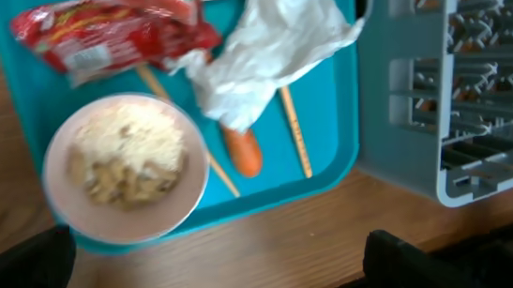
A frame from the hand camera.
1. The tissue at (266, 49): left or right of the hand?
Right
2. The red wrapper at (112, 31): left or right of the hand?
Left
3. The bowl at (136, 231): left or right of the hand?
Left
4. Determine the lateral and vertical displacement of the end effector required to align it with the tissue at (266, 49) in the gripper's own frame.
0.033 metres to the right and 0.031 metres up
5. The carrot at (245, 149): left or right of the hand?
Right
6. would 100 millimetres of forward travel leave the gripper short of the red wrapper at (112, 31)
Yes
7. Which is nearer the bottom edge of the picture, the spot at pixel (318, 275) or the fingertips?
The spot at pixel (318, 275)
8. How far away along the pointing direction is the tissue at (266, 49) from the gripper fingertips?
0.148 metres
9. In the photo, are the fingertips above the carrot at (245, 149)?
No
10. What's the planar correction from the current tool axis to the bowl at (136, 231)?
0.068 metres to the left and 0.109 metres down
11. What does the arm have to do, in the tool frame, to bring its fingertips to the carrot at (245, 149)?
0.023 metres to the right, 0.062 metres down and 0.169 metres forward
